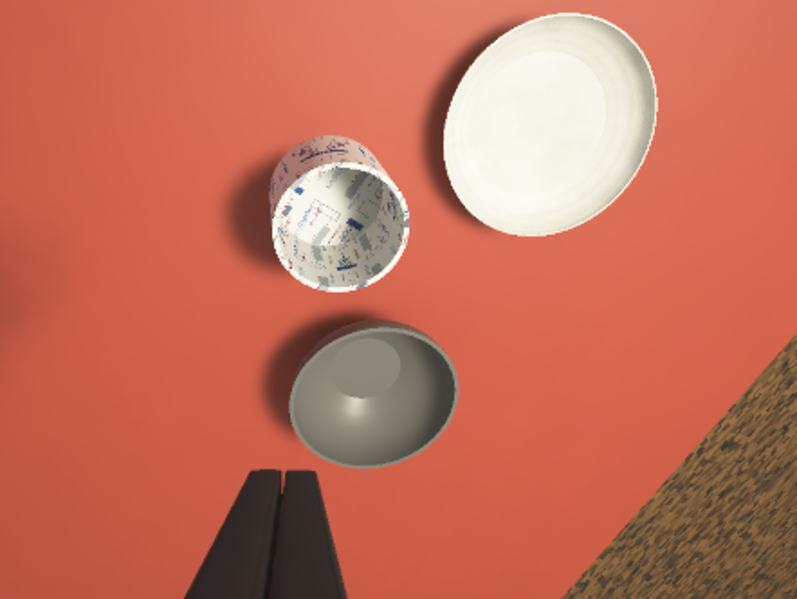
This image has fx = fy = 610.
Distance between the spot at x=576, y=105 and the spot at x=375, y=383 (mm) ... 254 mm
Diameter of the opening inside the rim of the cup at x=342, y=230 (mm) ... 75 mm
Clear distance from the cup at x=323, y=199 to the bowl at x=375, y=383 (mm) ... 44 mm
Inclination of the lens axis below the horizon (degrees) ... 59 degrees
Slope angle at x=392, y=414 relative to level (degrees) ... 40 degrees
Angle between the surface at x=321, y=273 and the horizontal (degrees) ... 90 degrees
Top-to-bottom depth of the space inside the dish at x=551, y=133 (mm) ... 21 mm
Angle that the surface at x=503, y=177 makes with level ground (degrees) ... 1 degree
